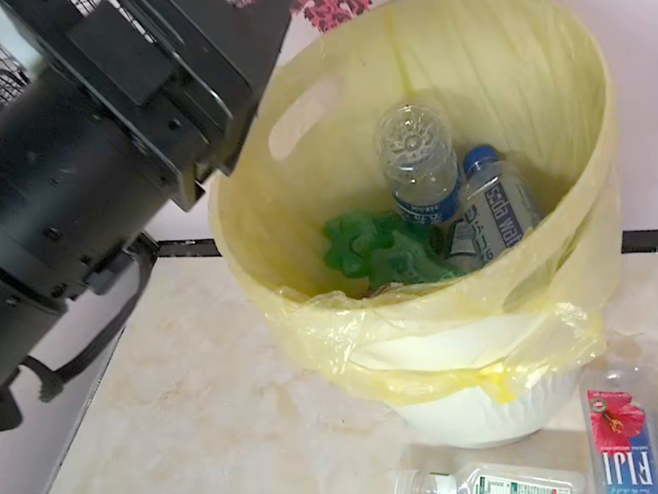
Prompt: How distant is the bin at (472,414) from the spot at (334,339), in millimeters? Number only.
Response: 195

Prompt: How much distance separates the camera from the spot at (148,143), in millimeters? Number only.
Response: 158

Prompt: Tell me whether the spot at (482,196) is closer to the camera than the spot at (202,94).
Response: No

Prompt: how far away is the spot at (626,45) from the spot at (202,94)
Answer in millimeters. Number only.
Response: 406

